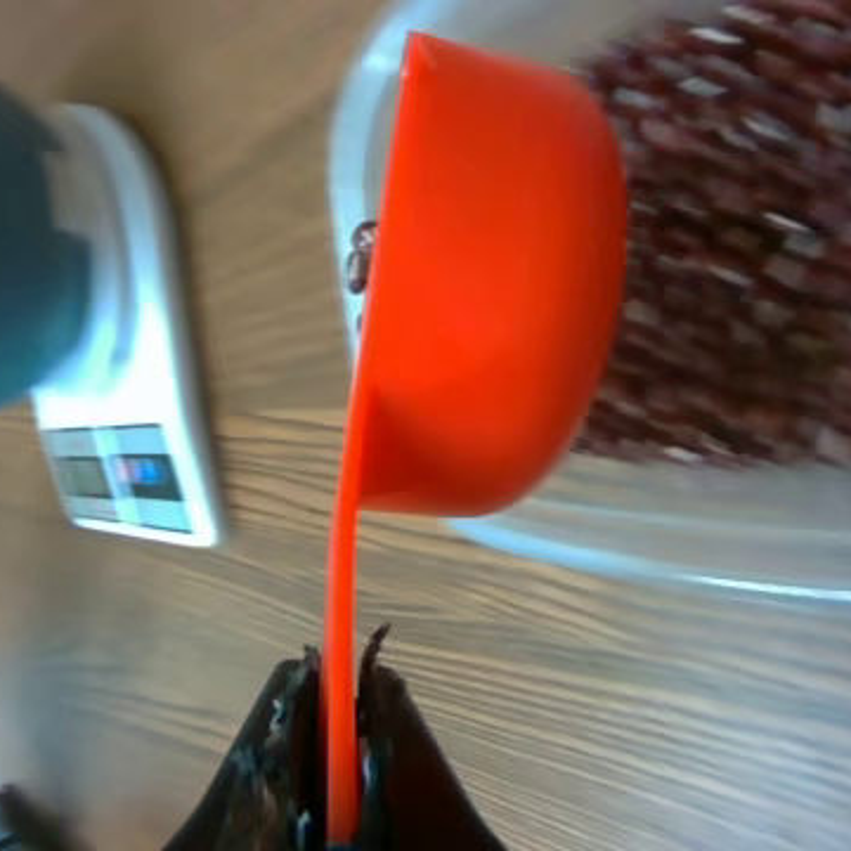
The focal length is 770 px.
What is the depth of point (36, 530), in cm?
55.7
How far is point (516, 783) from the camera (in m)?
0.260
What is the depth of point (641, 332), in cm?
16.5
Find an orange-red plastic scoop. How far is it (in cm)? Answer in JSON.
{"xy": [495, 282], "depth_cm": 9.7}
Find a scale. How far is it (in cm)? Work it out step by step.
Position in the image: (121, 421)
Endpoints: (67, 104), (142, 537)
Size in pixels = √((142 − 67)² + (537 − 104)²) = 439 px
Real size ≈ 21.2 cm
Distance from the camera = focal length × real size / size in pixels = 770 × 21.2 / 439 = 37.2 cm
